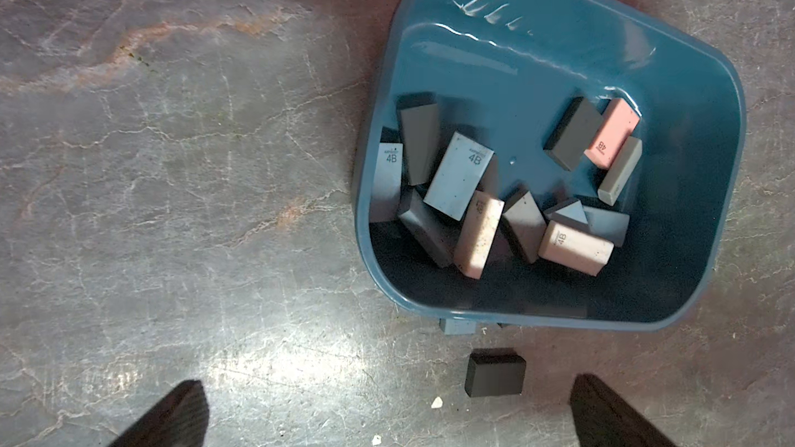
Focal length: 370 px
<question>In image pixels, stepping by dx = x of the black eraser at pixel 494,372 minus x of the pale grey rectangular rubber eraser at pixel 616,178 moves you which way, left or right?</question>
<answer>left</answer>
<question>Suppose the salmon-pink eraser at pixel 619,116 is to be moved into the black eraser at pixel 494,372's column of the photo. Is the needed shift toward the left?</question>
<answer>yes</answer>
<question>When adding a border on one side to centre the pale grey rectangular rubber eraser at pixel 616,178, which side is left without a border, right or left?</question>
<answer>left</answer>
